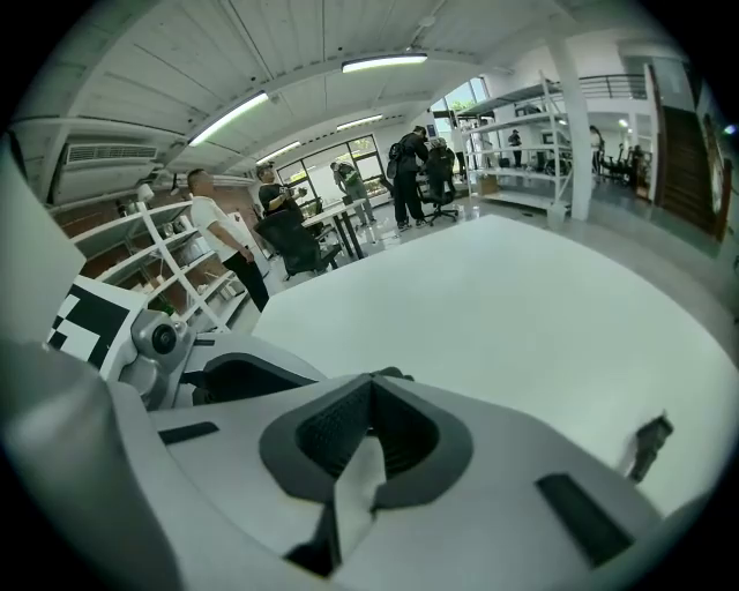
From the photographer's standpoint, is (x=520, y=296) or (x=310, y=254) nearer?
(x=520, y=296)

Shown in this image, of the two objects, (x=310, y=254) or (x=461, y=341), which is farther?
(x=310, y=254)

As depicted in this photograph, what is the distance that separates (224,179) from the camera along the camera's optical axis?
120.02 inches

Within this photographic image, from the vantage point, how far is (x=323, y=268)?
1508 millimetres

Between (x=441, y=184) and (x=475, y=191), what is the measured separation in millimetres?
1745

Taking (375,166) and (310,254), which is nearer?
(310,254)

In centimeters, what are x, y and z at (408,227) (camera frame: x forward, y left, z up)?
(278.9, -59.9, 106.7)

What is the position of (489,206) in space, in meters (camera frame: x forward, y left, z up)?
(2.585, -2.072, 1.525)

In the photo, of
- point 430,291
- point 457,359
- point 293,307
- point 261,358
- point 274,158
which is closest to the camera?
point 261,358

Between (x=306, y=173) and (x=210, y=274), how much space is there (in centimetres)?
372.5

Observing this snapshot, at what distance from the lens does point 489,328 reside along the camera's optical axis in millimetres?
157

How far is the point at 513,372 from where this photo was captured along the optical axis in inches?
4.48

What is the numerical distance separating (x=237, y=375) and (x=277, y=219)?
4.792 ft

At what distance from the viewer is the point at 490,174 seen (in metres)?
2.460

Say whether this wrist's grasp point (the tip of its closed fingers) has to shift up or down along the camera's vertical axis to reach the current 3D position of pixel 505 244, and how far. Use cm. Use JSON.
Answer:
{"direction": "up", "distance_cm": 13.8}

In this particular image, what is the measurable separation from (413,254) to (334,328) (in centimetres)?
20.9

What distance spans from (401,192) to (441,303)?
2.741m

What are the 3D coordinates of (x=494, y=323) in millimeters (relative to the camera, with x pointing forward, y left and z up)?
(157, -126, -33)

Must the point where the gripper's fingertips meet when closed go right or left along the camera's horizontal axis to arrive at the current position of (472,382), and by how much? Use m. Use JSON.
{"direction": "right", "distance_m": 0.089}

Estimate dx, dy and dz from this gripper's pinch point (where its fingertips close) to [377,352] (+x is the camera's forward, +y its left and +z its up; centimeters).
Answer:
(7.6, -1.2, -1.3)

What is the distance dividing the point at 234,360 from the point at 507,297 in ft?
0.878

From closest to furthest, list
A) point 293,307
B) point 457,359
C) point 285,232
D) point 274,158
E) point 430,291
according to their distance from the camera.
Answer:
point 457,359 < point 430,291 < point 293,307 < point 285,232 < point 274,158

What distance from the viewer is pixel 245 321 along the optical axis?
2.272 m

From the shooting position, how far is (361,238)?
312.1 cm

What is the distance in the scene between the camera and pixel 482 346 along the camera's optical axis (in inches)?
5.68

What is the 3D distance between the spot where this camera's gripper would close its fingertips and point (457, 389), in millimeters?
82

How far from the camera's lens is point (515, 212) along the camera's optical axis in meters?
2.092
